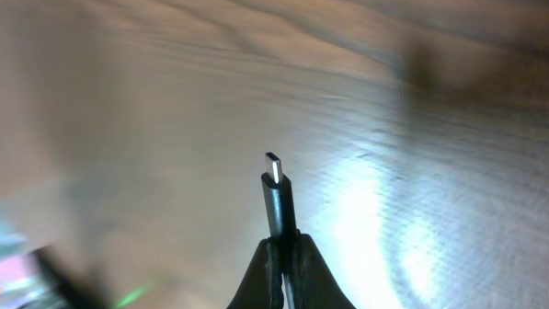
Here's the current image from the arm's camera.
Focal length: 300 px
Q: Is the distance from the camera to the spot at (190, 131) greater than the distance to the spot at (327, 274)?
A: Yes.
Q: What's the z-distance of the spot at (392, 278) from the camera? Use a full sentence.
A: Measured from the camera, the spot at (392, 278) is 15 cm away.
Q: What's the front-to-back distance from the spot at (416, 280) to the spot at (355, 289), relative to the camera? Use a full sentence.
A: The camera's distance to the spot at (355, 289) is greater than its distance to the spot at (416, 280) by 2 cm.
Q: is the spot at (498, 245) further away than 20 cm from cam
A: No.
Q: What's the distance from my viewpoint to the spot at (522, 47)? Use a full sentence.
A: The camera sees the spot at (522, 47) at a depth of 10 cm.
Q: Estimate the distance that separates the spot at (416, 280) and the spot at (355, 289). Use a full sentence.
A: The distance separating the spot at (416, 280) and the spot at (355, 289) is roughly 3 cm.
